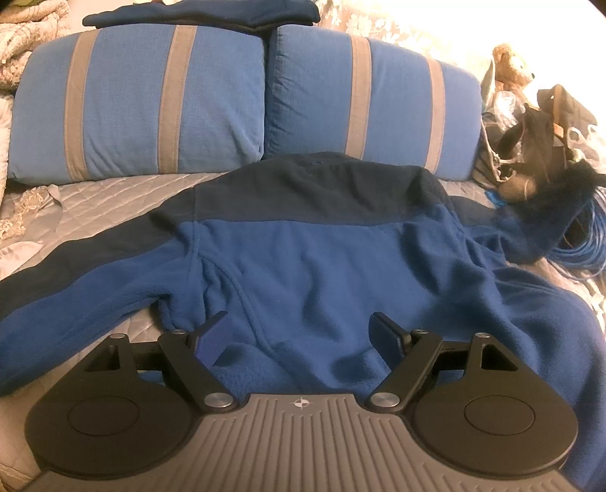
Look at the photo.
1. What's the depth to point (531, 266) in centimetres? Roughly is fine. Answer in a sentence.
I'd estimate 37 centimeters.
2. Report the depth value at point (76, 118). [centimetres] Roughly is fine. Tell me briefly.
Maybe 33 centimeters.
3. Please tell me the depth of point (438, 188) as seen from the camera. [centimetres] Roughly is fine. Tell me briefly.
44 centimeters or so.
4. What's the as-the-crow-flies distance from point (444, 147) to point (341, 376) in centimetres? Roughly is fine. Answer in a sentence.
The distance is about 59 centimeters.
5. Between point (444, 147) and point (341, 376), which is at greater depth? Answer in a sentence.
The farther one is point (444, 147).
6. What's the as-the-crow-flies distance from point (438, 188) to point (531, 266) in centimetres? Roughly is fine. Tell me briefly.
Best guess: 22 centimeters.
